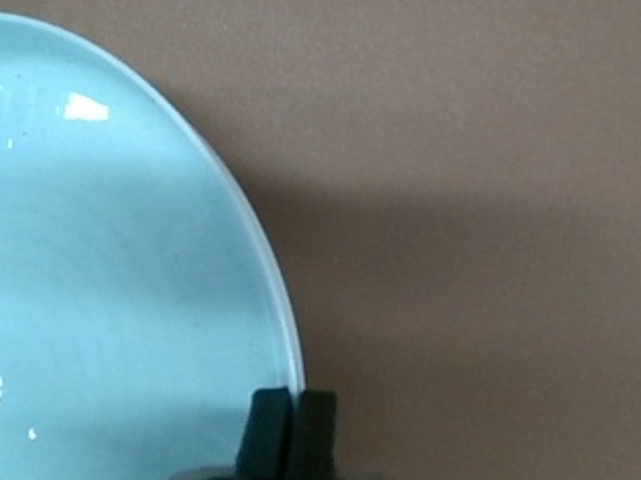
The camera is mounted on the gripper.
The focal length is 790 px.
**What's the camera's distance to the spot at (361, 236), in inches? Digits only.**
10.3

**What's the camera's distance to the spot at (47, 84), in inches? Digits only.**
7.1

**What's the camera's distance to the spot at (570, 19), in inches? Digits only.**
10.0

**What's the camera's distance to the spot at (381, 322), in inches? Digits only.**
10.5

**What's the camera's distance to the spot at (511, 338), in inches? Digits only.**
10.6

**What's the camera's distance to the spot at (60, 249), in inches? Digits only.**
7.5

